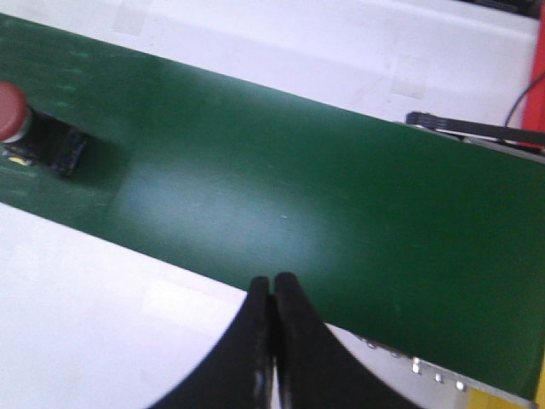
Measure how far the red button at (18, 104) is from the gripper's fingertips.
209 mm
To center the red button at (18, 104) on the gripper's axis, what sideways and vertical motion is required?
left 147 mm, up 34 mm
